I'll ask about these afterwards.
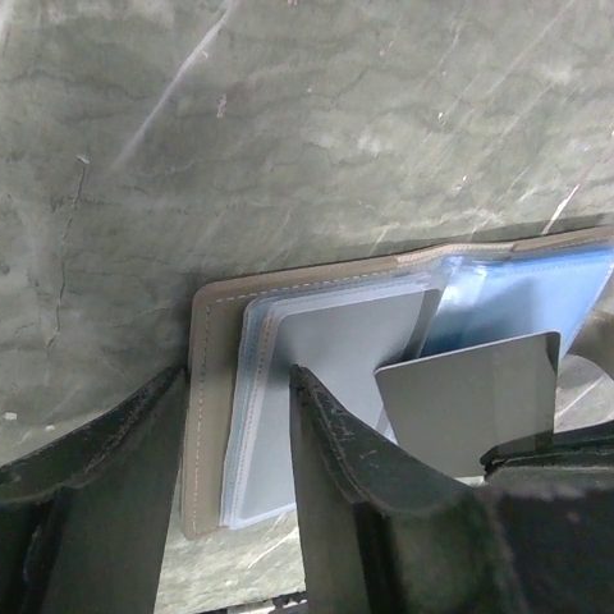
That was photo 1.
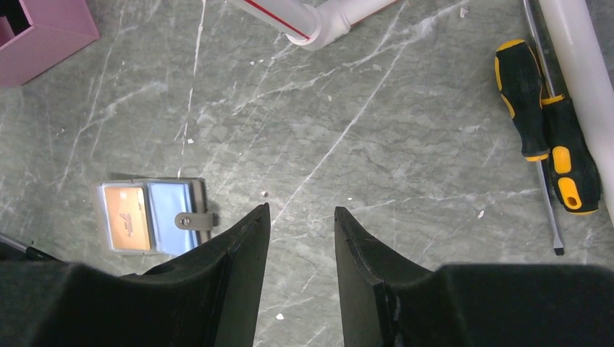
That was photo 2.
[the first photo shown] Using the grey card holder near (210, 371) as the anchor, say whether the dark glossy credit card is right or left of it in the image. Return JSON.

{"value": "right"}

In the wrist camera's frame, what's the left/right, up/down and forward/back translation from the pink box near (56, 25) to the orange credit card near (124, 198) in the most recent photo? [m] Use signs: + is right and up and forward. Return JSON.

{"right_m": 0.028, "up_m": -0.189, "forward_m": 0.074}

